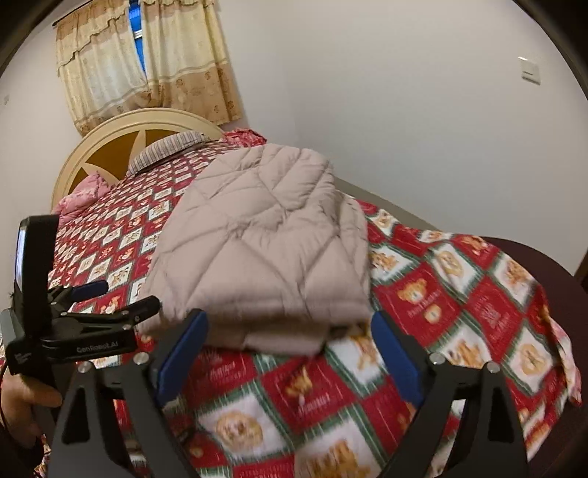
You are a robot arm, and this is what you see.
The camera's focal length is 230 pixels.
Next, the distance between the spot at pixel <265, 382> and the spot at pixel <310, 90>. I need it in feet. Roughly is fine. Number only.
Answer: 6
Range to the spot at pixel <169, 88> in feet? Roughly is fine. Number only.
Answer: 4
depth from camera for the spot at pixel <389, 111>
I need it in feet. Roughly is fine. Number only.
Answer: 3
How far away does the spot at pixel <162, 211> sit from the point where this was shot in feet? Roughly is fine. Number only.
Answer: 2
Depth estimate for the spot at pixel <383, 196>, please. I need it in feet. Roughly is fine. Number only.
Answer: 4
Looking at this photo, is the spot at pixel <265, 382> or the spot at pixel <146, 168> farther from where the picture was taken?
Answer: spot at pixel <146, 168>
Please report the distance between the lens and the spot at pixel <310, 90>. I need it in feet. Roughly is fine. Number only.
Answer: 4
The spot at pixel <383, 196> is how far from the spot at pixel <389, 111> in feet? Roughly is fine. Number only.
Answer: 2
